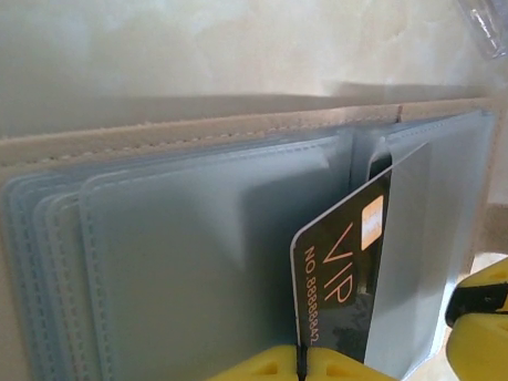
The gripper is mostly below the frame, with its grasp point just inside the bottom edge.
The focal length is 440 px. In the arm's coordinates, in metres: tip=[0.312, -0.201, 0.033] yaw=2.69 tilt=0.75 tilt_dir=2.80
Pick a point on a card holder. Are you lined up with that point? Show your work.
Card holder: pixel (149, 260)
Going straight down, the gripper lands at: (254, 333)
Offset right in the picture: about -0.022 m
Offset up in the picture: about 0.027 m
Picture right, in the arm's axes = (cos(yaw), sin(yaw)) = (cos(2.69), sin(2.69)) = (-0.900, 0.436)
Picture up, in the arm's axes = (-sin(yaw), cos(yaw)) = (-0.436, -0.900)
Move = offset right * picture right + offset up * picture up = -0.022 * (-0.900, 0.436) + 0.027 * (-0.436, -0.900) = (0.008, -0.034) m
New position = tip + move = (0.312, -0.201) + (0.008, -0.034) = (0.320, -0.235) m
Distance to move = sqrt(0.008^2 + (-0.034)^2) = 0.035 m
Lined up (within 0.02 m)? 0.035 >= 0.02, so no
